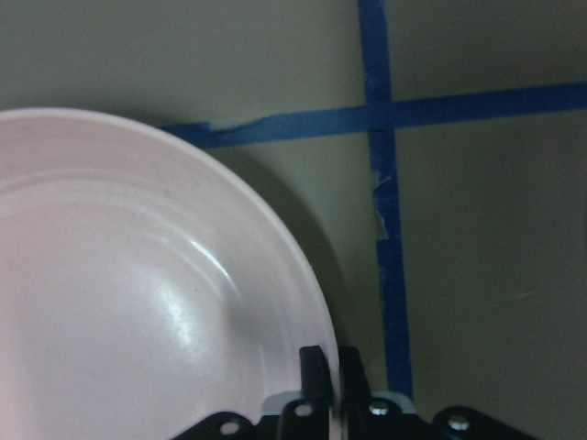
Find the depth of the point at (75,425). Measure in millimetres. Approximately 181 mm.
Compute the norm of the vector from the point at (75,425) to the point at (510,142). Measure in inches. The distance is about 8.5 in.
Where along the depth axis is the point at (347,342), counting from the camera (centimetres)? Roughly 17.8 cm.
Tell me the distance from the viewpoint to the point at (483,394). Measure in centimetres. 17.9 cm.
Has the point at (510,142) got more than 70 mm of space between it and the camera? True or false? True
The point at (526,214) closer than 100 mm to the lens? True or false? False
